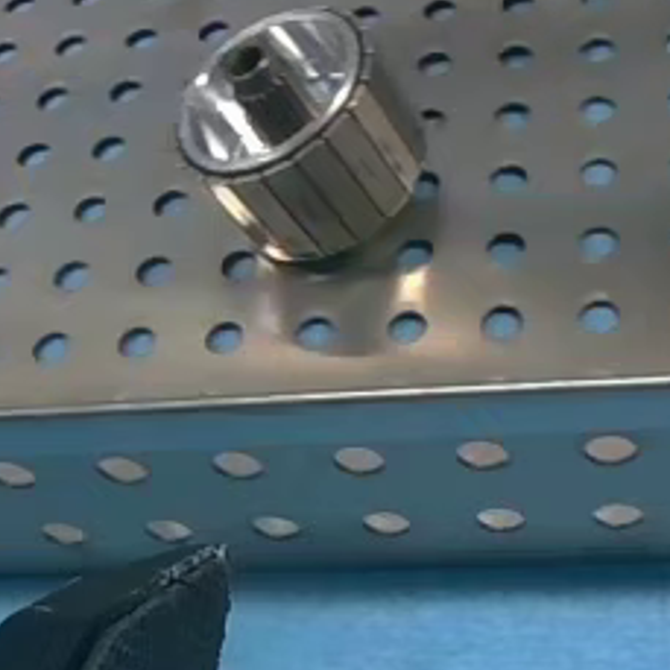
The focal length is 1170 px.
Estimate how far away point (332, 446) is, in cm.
18.9
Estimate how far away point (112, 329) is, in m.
0.195
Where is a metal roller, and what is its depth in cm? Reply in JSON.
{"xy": [299, 130], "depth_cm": 17.8}
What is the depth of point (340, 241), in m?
0.187
